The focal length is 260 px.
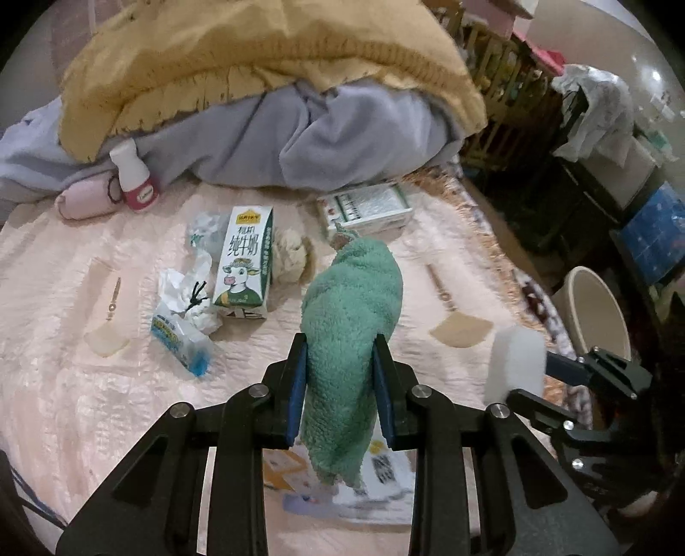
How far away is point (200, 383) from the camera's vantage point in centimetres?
20.1

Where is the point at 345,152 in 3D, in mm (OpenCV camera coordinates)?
(7, -133, 255)

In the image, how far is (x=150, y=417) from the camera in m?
0.171

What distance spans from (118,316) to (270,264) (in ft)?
0.631

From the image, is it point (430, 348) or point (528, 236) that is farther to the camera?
point (528, 236)

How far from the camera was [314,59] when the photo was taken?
0.756 feet

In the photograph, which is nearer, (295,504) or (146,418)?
(295,504)

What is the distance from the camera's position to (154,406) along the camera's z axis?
7.02 inches

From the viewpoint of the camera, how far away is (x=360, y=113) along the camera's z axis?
0.762ft

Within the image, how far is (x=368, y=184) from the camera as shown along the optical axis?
305mm

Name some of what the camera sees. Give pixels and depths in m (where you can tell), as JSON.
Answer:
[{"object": "pink bedspread", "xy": [86, 410]}, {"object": "yellow quilt", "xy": [240, 55]}, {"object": "pale bin", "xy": [600, 312]}, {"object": "milk carton", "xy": [245, 262], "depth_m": 0.233}, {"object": "beige crumpled wad", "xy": [291, 256], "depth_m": 0.239}, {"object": "green fluffy cloth", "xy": [354, 308], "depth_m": 0.115}]

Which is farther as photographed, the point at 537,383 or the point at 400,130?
the point at 400,130

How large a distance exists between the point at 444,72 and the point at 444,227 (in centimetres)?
22.4

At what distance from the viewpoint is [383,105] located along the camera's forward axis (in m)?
0.233

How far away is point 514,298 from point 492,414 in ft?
0.889

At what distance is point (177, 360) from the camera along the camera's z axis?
0.209m

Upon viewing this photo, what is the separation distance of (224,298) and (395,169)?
9.72 inches

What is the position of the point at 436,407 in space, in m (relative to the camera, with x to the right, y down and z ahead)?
(0.029, 0.039, 0.069)
